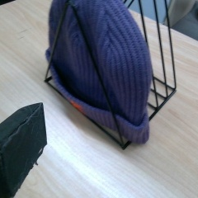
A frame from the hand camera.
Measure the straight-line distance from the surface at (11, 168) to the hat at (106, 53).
5.7 in.
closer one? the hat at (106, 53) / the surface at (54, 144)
The hat at (106, 53).
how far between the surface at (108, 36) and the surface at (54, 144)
6.8 in.
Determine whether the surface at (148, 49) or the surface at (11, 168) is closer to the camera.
The surface at (11, 168).
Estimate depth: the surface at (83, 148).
10.4 in.
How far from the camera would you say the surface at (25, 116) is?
3.0 in.
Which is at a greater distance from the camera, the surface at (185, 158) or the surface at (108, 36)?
The surface at (185, 158).
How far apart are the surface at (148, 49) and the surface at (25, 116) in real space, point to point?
5.6 in.
